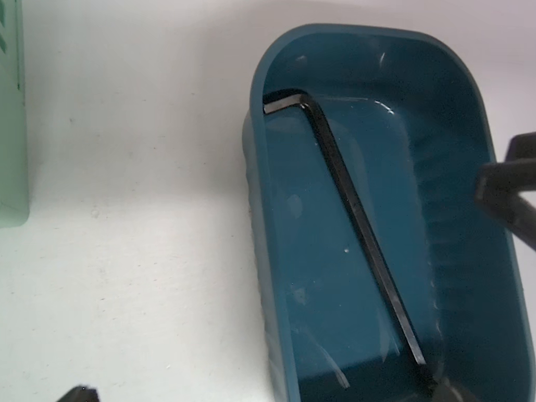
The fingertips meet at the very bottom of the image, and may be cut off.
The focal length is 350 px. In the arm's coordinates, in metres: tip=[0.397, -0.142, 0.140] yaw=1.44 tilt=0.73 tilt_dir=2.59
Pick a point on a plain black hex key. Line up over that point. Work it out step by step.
Plain black hex key: at (363, 229)
Spot straight below the gripper: (195, 328)
Error right in the image: about 0.118 m
Error up in the image: about 0.061 m
Image right, in the arm's axes = (cos(yaw), sin(yaw)) = (cos(1.44), sin(1.44)) = (0.130, 0.991)
Image up, in the arm's axes = (-sin(yaw), cos(yaw)) = (-0.991, 0.130)
Move = error right * image right + error up * image up = 0.118 * (0.130, 0.991) + 0.061 * (-0.991, 0.130) = (-0.045, 0.125) m
New position = tip + move = (0.397, -0.142) + (-0.045, 0.125) = (0.352, -0.017) m
Distance to move = sqrt((-0.045)^2 + 0.125^2) = 0.133 m
Already lined up (within 0.02 m)? 0.133 >= 0.02, so no
